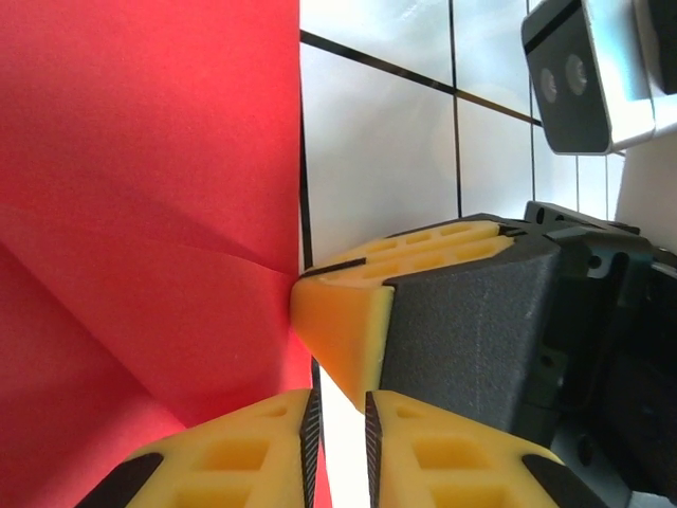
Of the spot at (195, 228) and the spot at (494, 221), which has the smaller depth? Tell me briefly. The spot at (195, 228) is closest.
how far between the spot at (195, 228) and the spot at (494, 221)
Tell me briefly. ~3.5in
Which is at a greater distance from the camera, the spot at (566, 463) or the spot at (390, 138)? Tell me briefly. Looks like the spot at (390, 138).
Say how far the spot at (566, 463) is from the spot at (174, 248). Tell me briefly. Straight line: 4.4in.
